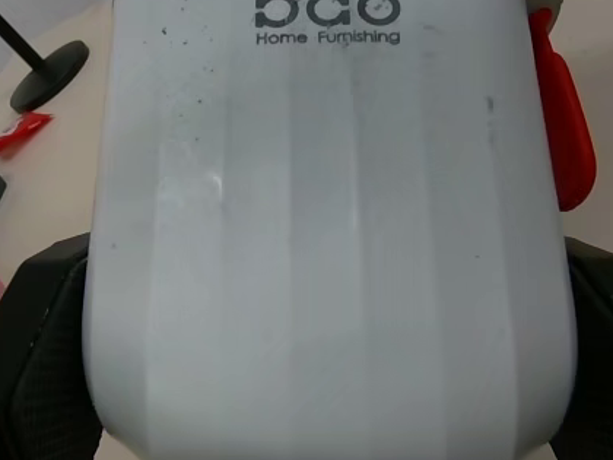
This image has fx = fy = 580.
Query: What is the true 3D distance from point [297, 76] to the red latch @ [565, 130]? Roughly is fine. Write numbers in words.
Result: forty-four millimetres
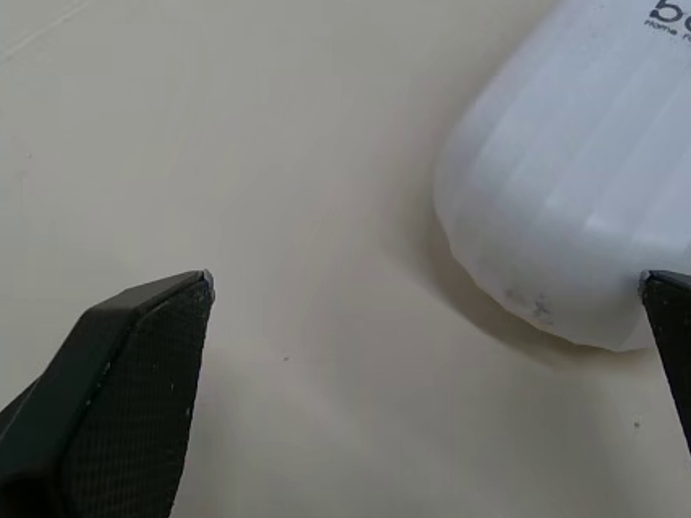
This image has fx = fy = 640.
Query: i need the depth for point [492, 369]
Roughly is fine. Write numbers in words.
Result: one hundred twenty-eight millimetres
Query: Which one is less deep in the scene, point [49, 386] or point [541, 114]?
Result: point [49, 386]
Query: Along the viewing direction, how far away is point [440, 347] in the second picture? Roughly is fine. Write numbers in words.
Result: one hundred thirty-one millimetres
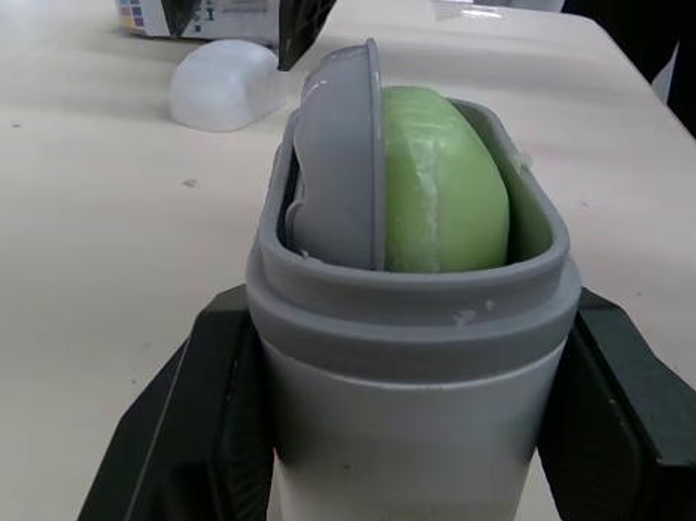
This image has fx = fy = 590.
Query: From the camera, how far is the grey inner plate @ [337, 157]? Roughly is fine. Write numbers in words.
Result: sixty-nine millimetres
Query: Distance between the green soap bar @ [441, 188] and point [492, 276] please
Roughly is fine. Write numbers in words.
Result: fourteen millimetres
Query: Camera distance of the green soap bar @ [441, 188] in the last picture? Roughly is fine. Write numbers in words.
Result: seventy-one millimetres
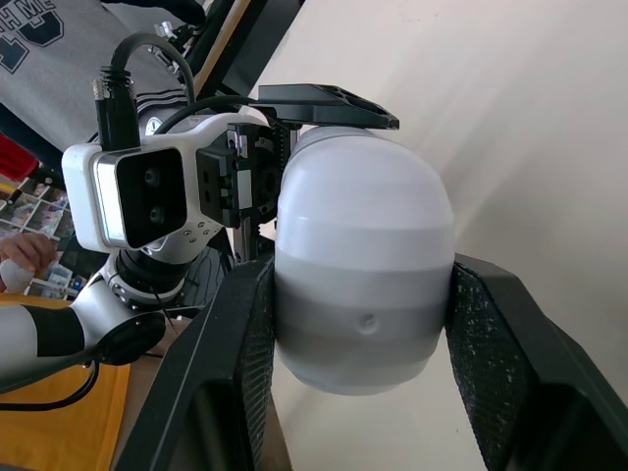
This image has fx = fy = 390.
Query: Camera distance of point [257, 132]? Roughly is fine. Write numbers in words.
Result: one hundred seventy-three millimetres
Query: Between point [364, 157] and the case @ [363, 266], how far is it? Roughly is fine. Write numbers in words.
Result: twenty-five millimetres
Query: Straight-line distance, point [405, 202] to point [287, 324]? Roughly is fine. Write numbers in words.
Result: thirty-seven millimetres
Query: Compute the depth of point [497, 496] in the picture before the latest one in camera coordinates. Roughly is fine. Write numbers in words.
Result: eighty-two millimetres
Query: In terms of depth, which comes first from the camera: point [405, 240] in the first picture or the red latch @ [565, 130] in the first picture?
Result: point [405, 240] in the first picture
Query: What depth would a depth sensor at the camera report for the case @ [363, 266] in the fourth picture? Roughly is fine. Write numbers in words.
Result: seventy-eight millimetres
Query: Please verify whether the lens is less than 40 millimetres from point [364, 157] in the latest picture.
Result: no
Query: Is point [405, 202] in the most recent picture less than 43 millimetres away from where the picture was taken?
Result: no
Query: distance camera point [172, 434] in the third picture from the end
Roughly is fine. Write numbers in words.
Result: eighty-three millimetres
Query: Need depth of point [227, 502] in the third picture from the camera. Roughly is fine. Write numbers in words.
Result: sixty-two millimetres
